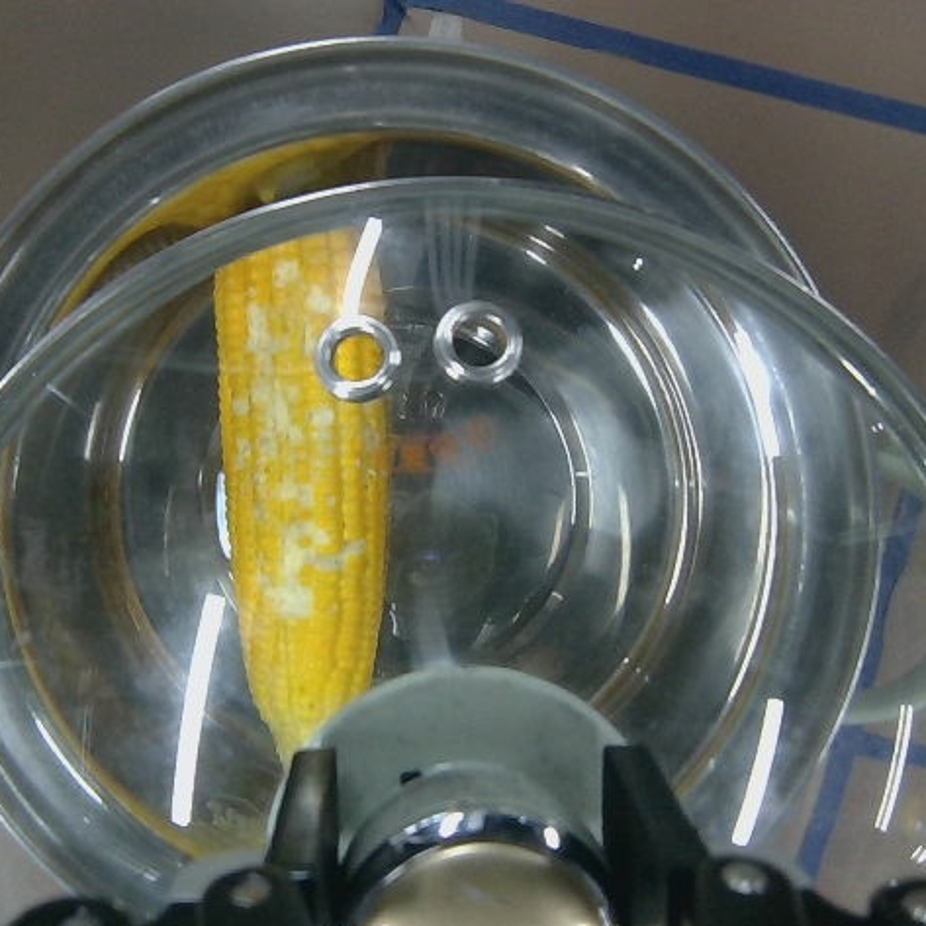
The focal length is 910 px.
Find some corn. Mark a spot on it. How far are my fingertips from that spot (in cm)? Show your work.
Where the fingertips would meet: at (468, 797), depth ≈ 16.0 cm
Corn: at (304, 451), depth ≈ 25.8 cm
Ahead = object depth - fingertip depth = 25.8 - 16.0 = 9.8 cm
Right of the fingertips ≈ -3.9 cm
Down from the fingertips ≈ -6.3 cm
Distance = sqrt(ahead^2 + right^2 + down^2) = sqrt(9.8^2 + (-3.9)^2 + (-6.3)^2) = 12.3 cm
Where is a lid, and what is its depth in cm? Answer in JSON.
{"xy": [382, 431], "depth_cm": 26.7}
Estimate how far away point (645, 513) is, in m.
0.274
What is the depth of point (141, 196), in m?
0.227
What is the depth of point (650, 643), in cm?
28.0
